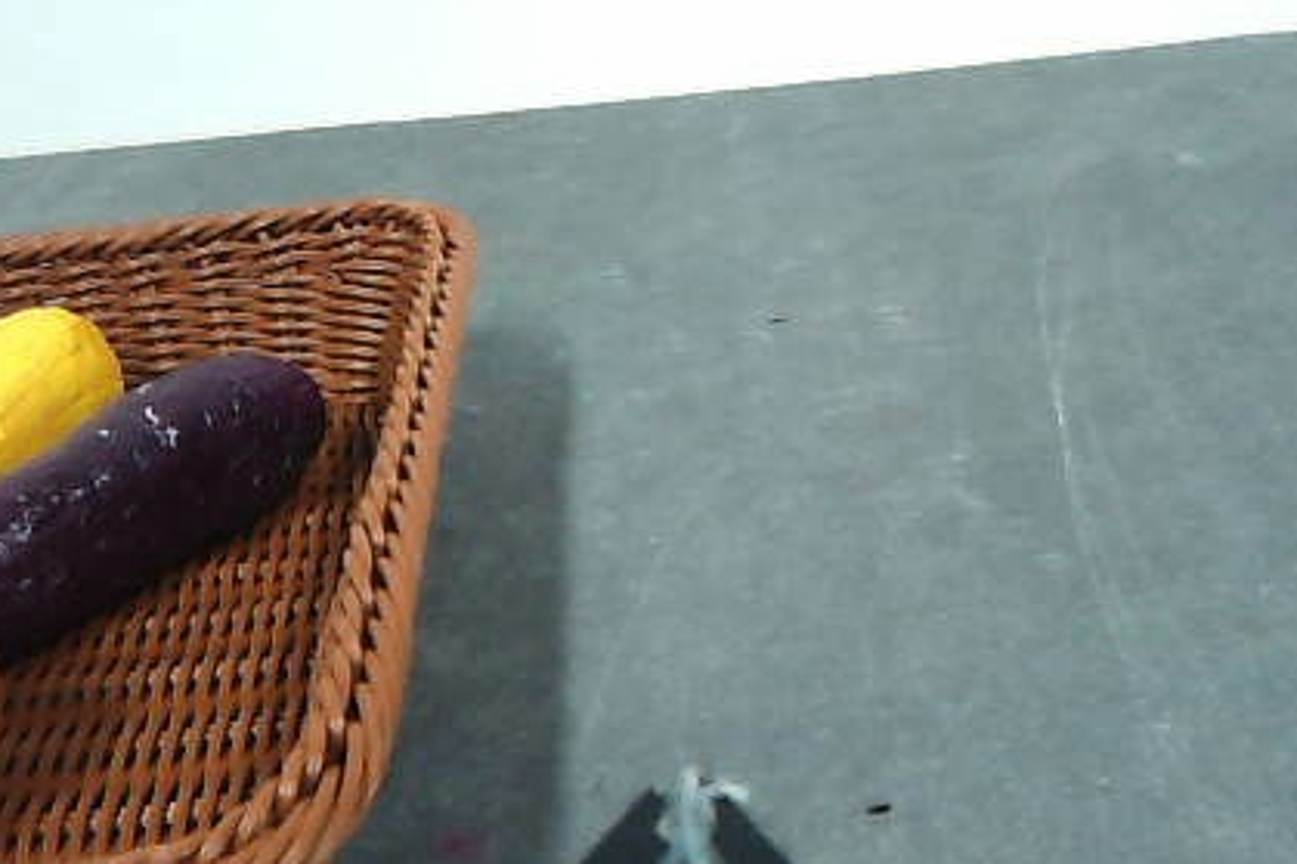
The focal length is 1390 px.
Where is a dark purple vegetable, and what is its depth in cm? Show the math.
Location: (196, 453)
Opposite edges: (71, 434), (154, 575)
Size in pixels = sqrt((154 - 71)**2 + (575 - 434)**2) = 164 px
True size ~ 3.9 cm
Distance = focal length * true size / size in pixels = 1390 * 3.9 / 164 = 33.1 cm
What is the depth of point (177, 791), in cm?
29.9
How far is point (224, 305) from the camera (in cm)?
42.8
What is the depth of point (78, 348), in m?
0.394
